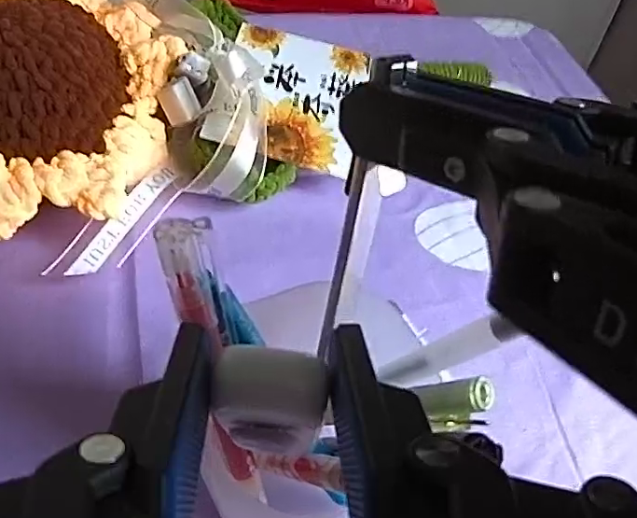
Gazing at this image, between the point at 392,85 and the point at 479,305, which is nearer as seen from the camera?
the point at 392,85

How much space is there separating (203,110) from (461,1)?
0.561m

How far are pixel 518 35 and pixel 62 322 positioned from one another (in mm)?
455

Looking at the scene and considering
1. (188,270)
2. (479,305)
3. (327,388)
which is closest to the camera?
(327,388)

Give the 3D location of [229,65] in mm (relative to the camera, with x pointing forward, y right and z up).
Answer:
(282, -45, 100)

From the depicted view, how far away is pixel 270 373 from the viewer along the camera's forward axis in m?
0.111

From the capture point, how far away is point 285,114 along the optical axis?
1.065 feet

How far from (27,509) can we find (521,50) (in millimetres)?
511

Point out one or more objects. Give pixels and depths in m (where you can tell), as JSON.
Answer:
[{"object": "strip", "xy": [349, 242]}, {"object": "crocheted sunflower", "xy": [13, 97], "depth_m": 0.244}, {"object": "translucent white pen cup", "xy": [265, 517]}, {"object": "green-tipped pen", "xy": [451, 393], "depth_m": 0.152}]

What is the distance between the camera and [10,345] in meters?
0.243

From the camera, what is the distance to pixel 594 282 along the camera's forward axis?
67 millimetres

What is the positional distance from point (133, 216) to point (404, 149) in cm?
19.0

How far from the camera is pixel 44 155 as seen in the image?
258mm

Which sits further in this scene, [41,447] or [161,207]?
[161,207]

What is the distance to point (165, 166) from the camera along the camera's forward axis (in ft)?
0.986

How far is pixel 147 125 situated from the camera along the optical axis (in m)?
0.304

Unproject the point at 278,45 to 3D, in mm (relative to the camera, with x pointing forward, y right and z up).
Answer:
(353, -25, 139)

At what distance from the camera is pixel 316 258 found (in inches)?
11.99
